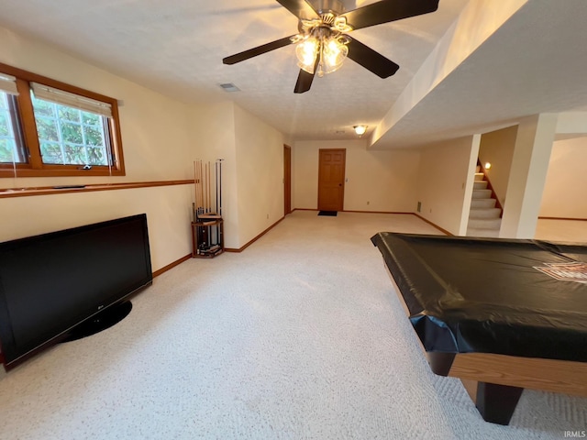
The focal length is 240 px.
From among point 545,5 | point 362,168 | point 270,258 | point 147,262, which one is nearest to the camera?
point 545,5

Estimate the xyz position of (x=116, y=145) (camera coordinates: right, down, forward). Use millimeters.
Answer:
(-1911, -809, 2588)

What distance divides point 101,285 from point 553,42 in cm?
346

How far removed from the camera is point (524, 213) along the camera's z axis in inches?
121

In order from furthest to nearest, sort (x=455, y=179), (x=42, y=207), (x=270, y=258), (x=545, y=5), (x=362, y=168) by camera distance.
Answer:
1. (x=362, y=168)
2. (x=455, y=179)
3. (x=270, y=258)
4. (x=42, y=207)
5. (x=545, y=5)

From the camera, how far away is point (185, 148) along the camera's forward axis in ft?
11.8

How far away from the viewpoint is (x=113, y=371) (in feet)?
5.15

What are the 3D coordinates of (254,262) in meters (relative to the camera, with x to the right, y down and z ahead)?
(-0.56, 0.61, 3.41)

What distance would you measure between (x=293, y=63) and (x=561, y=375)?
2576 mm

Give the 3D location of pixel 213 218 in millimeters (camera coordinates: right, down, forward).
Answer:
(-1199, -21, 3572)

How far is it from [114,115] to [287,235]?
3263mm

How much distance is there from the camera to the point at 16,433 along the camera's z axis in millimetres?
1197

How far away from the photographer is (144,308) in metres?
2.28

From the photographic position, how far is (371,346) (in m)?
1.81

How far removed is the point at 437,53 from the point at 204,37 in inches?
69.0

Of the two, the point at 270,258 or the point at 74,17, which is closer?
the point at 74,17

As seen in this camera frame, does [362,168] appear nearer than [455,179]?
No

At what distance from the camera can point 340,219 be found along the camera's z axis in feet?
20.9

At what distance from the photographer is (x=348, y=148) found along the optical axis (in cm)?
707

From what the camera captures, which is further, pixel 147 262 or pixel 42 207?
pixel 147 262

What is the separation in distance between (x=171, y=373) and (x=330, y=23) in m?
2.29

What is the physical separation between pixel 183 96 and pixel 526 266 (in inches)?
155

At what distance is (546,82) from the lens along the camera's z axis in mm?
1814
